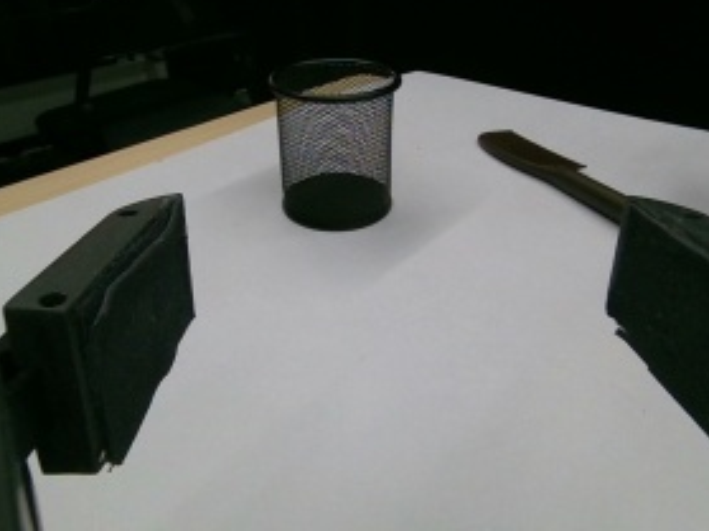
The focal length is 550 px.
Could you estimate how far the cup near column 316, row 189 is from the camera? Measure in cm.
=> 37.8 cm from the camera.
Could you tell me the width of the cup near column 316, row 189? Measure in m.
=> Looks like 0.074 m.
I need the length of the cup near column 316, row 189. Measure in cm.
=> It's about 12.8 cm long.
